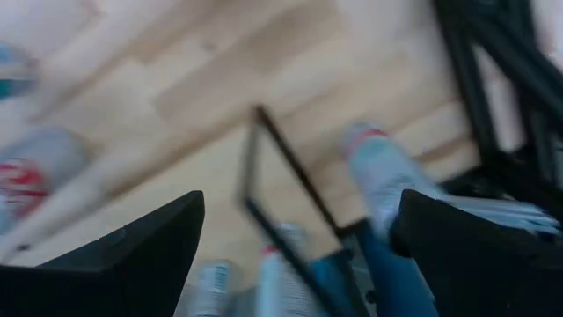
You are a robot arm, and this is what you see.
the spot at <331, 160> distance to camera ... 14.2 inches
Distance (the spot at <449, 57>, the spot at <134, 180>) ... 15.8 inches
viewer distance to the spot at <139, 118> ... 12.8 inches
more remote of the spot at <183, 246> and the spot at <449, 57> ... the spot at <449, 57>
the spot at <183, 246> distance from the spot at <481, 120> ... 14.1 inches
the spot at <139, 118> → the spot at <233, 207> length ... 5.9 inches
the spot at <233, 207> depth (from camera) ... 13.2 inches
